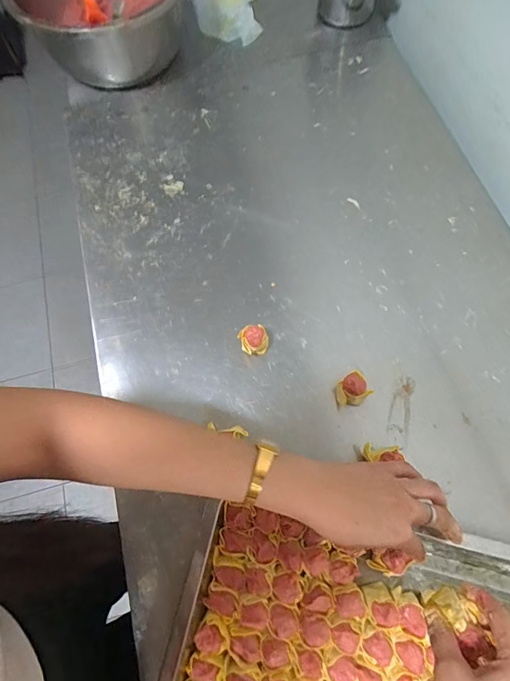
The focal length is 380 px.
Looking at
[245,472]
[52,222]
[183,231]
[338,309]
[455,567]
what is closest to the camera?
[245,472]

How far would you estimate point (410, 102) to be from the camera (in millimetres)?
641

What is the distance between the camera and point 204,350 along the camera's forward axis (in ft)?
1.64

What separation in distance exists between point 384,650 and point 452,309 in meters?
0.39

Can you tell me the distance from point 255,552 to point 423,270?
0.41 metres

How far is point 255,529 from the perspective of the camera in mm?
394

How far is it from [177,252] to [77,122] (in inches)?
12.89

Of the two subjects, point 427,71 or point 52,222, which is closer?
point 427,71

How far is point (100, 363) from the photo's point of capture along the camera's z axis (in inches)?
19.48

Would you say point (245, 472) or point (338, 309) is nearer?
point (245, 472)

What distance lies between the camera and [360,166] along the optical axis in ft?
1.93

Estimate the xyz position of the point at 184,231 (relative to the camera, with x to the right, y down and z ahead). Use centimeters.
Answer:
(-10.5, -16.2, 56.5)

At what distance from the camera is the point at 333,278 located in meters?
0.53

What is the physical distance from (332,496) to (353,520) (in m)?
0.02

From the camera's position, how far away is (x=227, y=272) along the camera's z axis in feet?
1.76

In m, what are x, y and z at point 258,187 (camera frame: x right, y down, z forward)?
(0.005, -0.232, 0.581)

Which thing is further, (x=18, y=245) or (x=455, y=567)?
(x=18, y=245)

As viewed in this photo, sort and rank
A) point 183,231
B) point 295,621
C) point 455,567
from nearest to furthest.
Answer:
point 295,621 < point 455,567 < point 183,231

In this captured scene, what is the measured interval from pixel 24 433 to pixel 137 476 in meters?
0.09

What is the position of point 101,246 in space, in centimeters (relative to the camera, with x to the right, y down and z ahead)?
(-22.6, -13.9, 56.3)

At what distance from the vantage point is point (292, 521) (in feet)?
1.28

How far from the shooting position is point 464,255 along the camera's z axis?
0.53 m

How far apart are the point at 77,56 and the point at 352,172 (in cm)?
53.8
